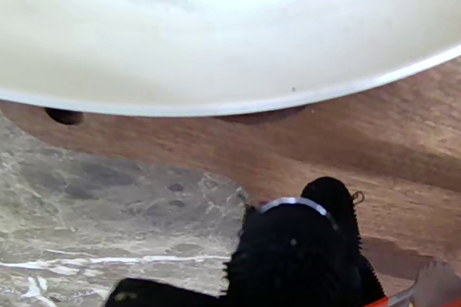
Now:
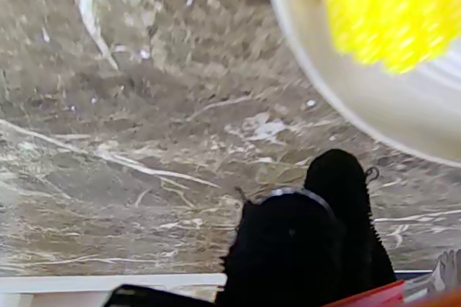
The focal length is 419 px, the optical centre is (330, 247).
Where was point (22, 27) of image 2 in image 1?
out of view
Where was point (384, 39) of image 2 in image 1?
out of view
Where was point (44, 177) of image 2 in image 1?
out of view
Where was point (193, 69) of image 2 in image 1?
out of view
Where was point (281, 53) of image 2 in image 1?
out of view
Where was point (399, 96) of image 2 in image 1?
out of view
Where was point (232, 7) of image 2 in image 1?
out of view
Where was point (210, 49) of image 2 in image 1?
out of view
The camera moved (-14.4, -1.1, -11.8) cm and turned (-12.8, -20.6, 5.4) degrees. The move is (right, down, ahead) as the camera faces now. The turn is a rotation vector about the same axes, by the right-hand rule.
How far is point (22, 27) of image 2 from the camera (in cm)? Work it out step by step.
Match in image 1: out of view, so can't triangulate
Depth ≈ 17.1 cm
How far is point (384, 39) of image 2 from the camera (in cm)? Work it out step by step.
Match in image 1: out of view, so can't triangulate
Depth ≈ 11.8 cm
